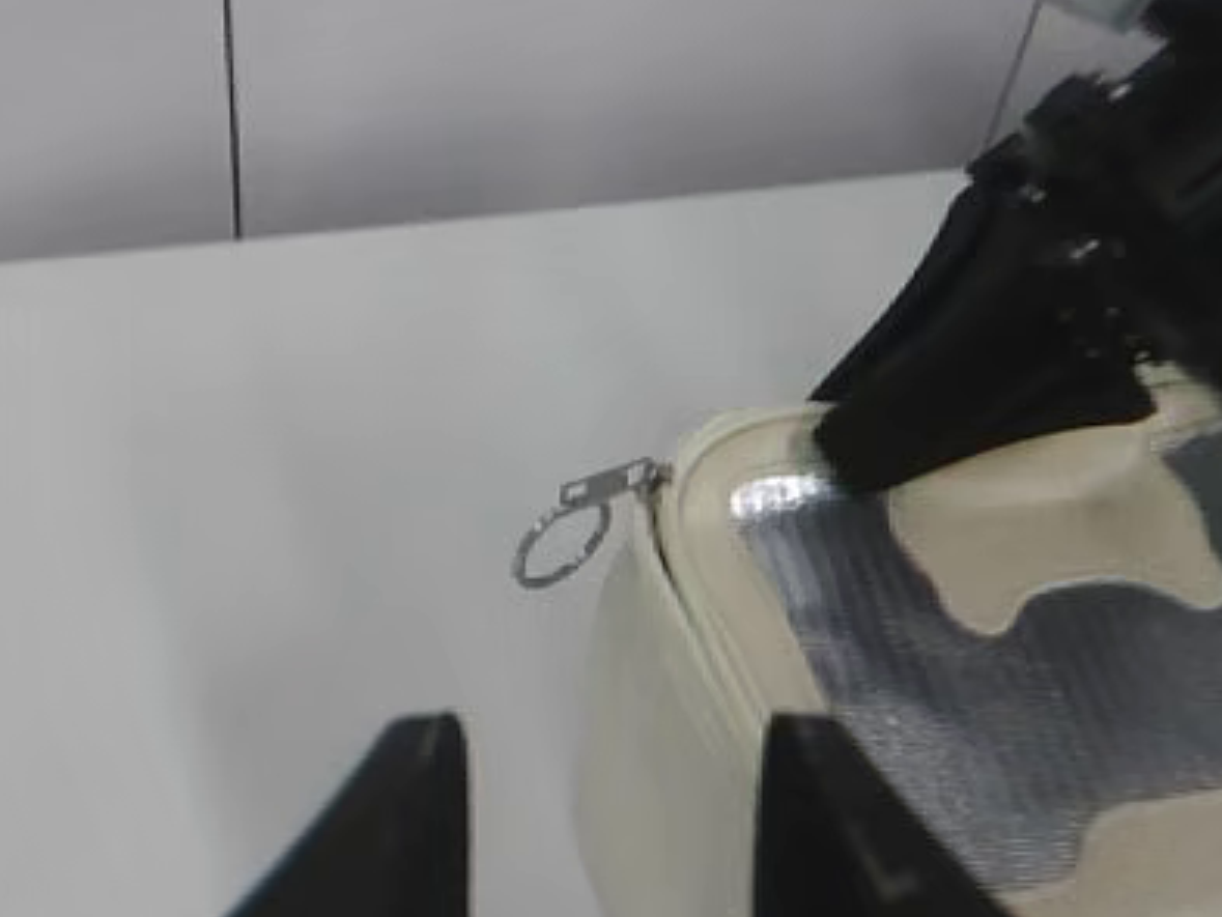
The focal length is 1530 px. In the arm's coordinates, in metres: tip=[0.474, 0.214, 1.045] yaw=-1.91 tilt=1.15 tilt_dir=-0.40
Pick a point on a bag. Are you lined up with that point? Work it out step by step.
Bag: pixel (1170, 660)
Going straight down, the gripper lands: below the image
Gap right in the image ~ 0.140 m
Gap up in the image ~ 0.130 m
Image right, in the arm's axes = (cos(yaw), sin(yaw)) = (cos(-1.91), sin(-1.91)) = (-0.333, -0.943)
Image up, in the arm's axes = (-sin(yaw), cos(yaw)) = (0.943, -0.333)
Move = gap right * image right + gap up * image up = 0.140 * (-0.333, -0.943) + 0.130 * (0.943, -0.333) = (0.076, -0.175) m
New position = tip + move = (0.474, 0.214) + (0.076, -0.175) = (0.550, 0.039) m
Distance to move = sqrt(0.076**2 + (-0.175)**2) = 0.191 m
Lined up (within 0.02 m)? 0.191 >= 0.02, so no
